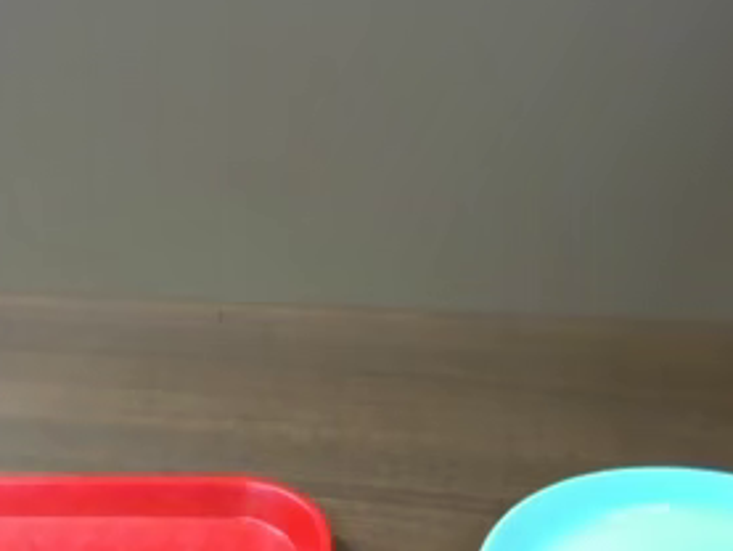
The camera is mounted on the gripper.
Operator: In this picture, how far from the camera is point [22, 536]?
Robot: 14.7 in.
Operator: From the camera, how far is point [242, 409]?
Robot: 19.4 in.
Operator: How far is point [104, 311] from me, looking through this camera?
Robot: 24.3 in.
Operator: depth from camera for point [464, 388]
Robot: 20.7 in.
